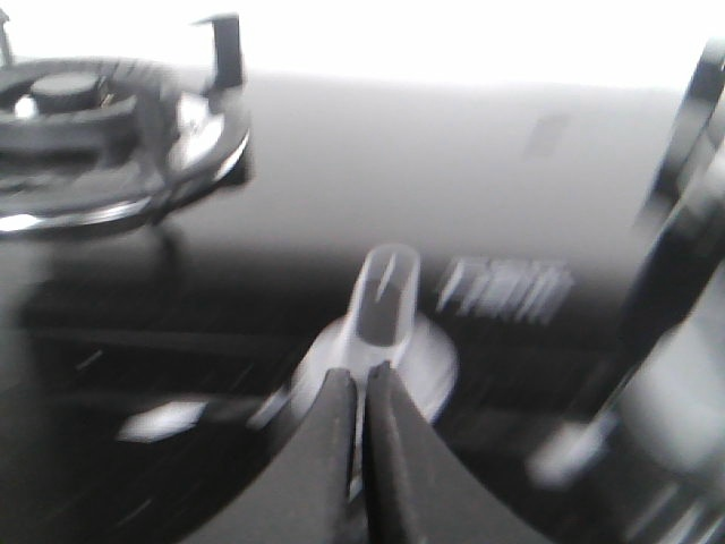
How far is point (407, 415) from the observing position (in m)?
0.09

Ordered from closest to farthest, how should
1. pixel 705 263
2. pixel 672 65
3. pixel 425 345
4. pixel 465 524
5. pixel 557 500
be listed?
1. pixel 465 524
2. pixel 557 500
3. pixel 425 345
4. pixel 705 263
5. pixel 672 65

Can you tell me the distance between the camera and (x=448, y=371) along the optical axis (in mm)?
182

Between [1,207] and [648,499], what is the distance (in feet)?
0.86

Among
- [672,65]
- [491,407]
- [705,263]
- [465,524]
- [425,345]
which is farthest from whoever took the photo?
[672,65]

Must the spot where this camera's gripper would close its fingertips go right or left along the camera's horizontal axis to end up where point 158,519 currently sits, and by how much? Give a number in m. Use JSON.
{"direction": "left", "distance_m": 0.049}

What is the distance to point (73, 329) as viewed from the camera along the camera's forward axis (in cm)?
19.4

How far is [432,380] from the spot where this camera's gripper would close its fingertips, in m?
0.07

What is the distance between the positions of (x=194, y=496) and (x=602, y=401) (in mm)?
121

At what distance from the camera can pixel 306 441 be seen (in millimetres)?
83

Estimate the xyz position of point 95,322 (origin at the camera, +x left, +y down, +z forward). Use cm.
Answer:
(9.4, 2.6, 19.7)

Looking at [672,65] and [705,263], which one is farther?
[672,65]

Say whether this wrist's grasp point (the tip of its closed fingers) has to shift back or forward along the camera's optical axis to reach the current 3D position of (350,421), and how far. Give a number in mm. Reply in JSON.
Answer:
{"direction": "back", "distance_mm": 26}

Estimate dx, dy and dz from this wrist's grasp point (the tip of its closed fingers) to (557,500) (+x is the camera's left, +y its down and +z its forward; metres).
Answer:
(-0.050, 0.031, 0.029)

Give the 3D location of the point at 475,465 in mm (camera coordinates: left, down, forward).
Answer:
(-30, 58, 152)

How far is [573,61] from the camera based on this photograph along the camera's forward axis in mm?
527

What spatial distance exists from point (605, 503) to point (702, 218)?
7.46 inches

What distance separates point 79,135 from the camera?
27.0 cm

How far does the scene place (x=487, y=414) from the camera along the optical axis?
16.8cm

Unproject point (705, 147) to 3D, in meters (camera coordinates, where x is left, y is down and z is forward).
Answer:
(-0.208, -0.062, 0.343)

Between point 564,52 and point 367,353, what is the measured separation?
0.46m

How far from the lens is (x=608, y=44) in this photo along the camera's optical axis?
0.54 meters

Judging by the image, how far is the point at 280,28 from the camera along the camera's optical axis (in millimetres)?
540

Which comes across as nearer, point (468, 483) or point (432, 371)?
point (468, 483)

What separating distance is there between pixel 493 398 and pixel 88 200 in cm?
18.9

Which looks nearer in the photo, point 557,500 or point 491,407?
point 557,500
